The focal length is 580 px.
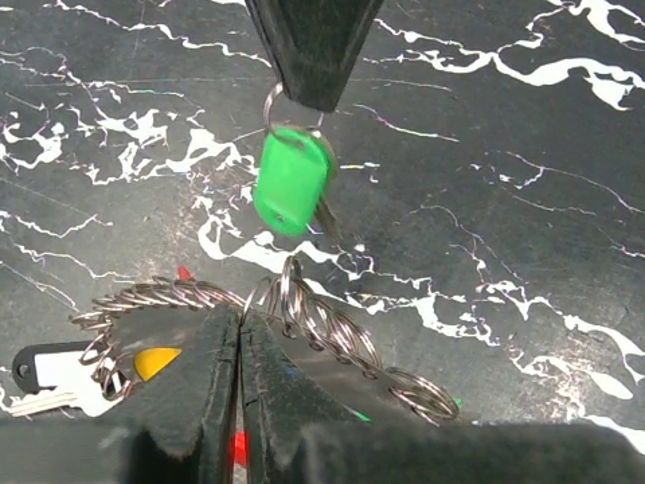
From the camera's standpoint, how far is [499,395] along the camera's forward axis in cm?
23.5

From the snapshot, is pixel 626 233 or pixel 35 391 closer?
pixel 35 391

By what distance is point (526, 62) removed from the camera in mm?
301

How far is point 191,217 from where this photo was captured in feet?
0.894

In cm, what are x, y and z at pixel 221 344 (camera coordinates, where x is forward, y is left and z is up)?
(11.1, 2.0, -2.0)

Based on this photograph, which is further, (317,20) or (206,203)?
(206,203)

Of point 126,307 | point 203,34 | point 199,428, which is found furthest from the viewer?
point 203,34

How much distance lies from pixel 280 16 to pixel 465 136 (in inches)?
6.27

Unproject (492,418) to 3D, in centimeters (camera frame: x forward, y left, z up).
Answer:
(23.2, -6.4, -6.8)

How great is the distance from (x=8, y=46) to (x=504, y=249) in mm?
296

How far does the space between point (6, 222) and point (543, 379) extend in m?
0.256

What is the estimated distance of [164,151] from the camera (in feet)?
0.948

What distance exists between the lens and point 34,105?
1.002ft

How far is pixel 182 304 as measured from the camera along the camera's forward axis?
180 millimetres

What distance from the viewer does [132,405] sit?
80 millimetres

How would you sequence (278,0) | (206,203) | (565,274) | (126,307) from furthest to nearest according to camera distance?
1. (206,203)
2. (565,274)
3. (126,307)
4. (278,0)

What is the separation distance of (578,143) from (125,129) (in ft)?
0.720

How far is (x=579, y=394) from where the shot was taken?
23.4 cm

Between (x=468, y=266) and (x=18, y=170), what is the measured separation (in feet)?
0.750

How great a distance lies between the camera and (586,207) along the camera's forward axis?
0.267 m

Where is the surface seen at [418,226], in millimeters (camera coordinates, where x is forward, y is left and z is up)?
(266, -42, 7)

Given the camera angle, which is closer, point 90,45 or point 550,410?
point 550,410

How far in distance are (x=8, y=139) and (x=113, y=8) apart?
0.331 feet
